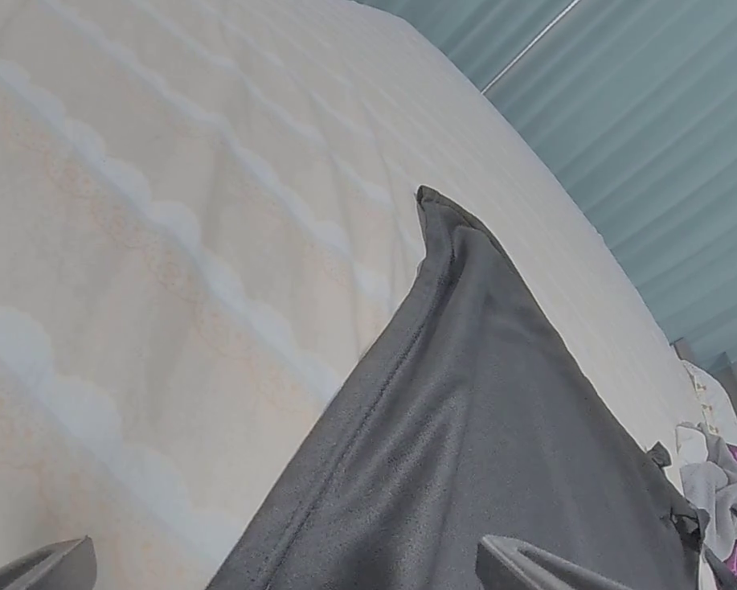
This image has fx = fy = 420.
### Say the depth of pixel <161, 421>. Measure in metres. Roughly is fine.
0.11 m, roughly.

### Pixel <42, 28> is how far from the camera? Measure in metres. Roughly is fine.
Looks like 0.16 m.

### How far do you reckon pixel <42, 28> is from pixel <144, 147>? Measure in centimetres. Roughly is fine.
Straight line: 11 cm.

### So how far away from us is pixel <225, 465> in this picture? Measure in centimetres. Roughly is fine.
Estimated at 12 cm.

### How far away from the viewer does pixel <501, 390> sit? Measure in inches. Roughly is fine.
10 in, roughly.

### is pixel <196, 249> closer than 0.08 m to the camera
Nope.

